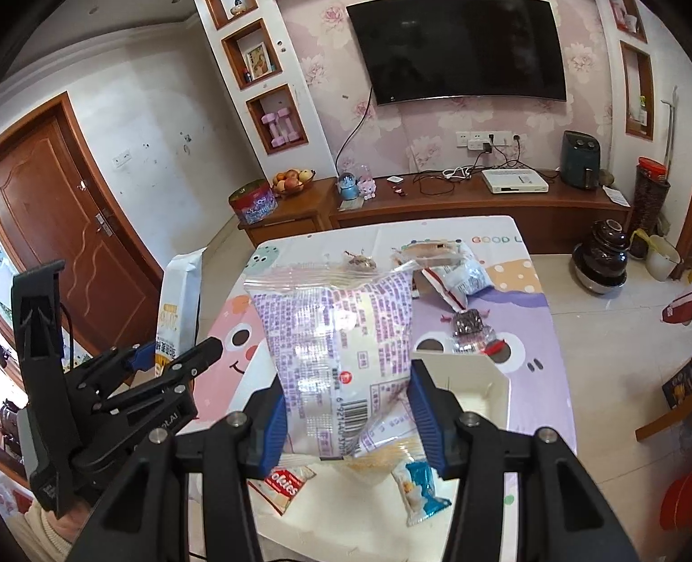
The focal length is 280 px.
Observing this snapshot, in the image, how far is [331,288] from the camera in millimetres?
117

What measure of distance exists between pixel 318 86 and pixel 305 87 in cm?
10.9

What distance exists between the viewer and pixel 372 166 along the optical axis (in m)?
1.589

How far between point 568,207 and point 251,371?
1.502 m

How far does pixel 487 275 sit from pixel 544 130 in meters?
1.432

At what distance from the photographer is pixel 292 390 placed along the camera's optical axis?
0.330 ft

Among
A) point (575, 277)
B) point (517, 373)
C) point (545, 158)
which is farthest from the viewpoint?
point (545, 158)

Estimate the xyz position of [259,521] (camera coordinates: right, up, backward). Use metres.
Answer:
(-0.117, -0.313, -0.244)

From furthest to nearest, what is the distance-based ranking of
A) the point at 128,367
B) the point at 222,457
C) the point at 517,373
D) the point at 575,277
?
1. the point at 575,277
2. the point at 517,373
3. the point at 128,367
4. the point at 222,457

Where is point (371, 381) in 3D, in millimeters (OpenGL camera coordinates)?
(10, -40, -104)

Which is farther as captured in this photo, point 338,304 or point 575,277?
point 575,277

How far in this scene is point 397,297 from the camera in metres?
0.114

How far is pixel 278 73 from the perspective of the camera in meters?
1.157

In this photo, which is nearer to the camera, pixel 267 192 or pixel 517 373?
pixel 517 373

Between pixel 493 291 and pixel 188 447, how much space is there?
0.463 metres

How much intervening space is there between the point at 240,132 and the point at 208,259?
5.296 feet

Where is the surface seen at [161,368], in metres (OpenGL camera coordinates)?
(-0.142, -0.065, -0.168)

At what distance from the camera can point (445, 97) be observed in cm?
113.7

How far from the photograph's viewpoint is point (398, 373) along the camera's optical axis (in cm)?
10.7

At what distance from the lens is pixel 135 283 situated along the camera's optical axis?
179.7 cm

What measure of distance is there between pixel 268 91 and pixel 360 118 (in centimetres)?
55.4

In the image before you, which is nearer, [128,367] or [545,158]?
[128,367]

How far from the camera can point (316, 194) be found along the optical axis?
1412 mm
